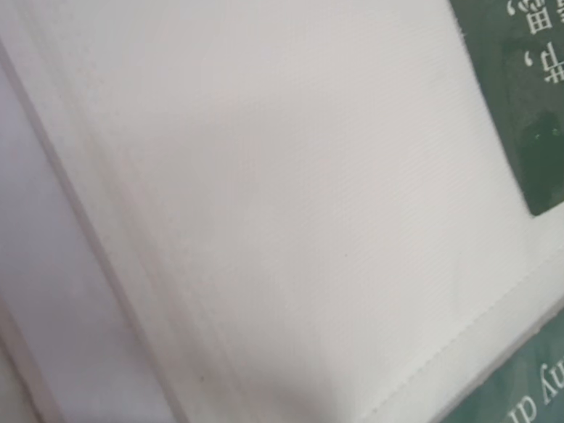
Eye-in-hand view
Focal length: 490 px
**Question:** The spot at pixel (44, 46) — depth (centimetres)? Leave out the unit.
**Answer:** 9.5

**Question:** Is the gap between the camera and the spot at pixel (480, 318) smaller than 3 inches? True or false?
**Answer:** false

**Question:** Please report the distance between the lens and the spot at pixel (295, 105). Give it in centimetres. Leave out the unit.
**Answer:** 11.8

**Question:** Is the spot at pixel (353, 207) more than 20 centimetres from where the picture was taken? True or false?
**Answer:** false

